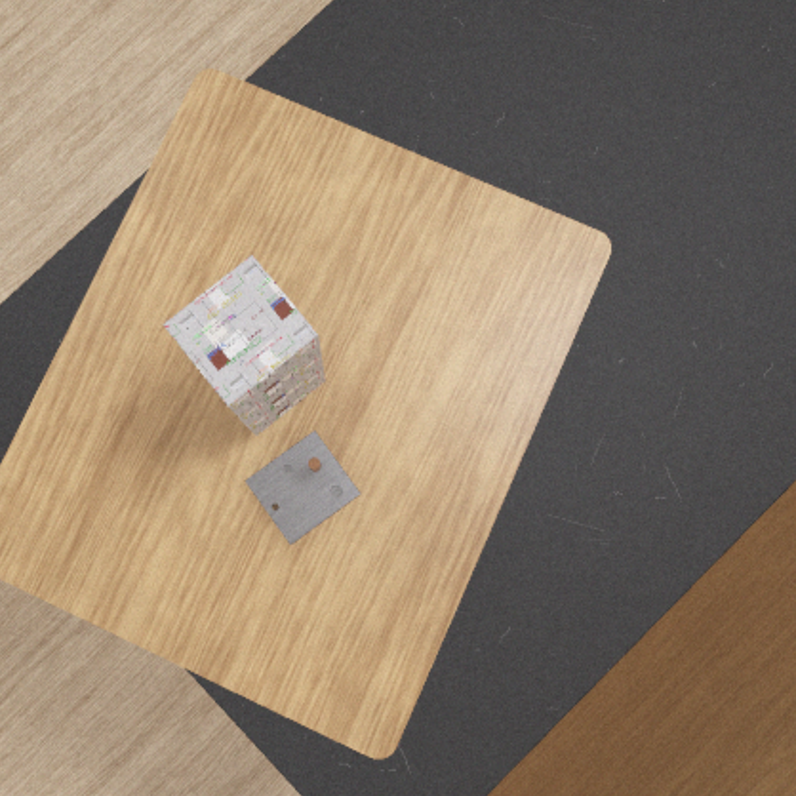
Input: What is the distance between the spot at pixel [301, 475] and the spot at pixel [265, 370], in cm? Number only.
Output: 18
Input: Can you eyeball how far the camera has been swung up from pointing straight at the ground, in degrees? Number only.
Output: 10
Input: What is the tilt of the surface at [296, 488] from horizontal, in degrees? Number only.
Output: 0
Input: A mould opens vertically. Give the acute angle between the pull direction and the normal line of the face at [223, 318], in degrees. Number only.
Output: 0
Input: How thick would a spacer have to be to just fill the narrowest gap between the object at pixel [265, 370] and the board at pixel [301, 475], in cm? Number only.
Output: 3
